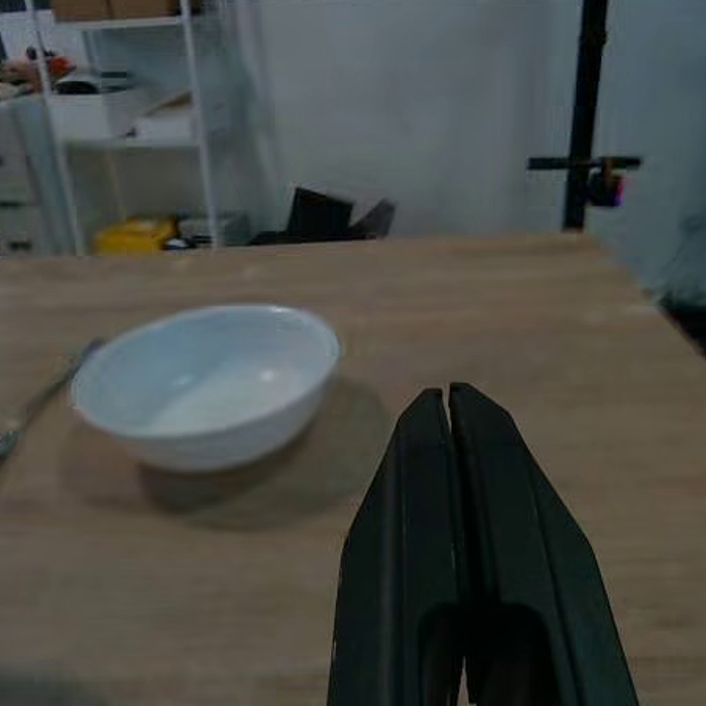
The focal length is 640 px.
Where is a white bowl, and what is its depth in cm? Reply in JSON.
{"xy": [206, 383], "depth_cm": 41.7}
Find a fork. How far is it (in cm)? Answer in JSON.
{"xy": [10, 433], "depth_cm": 40.1}
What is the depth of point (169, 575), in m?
0.29
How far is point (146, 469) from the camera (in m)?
0.36
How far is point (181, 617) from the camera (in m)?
0.27
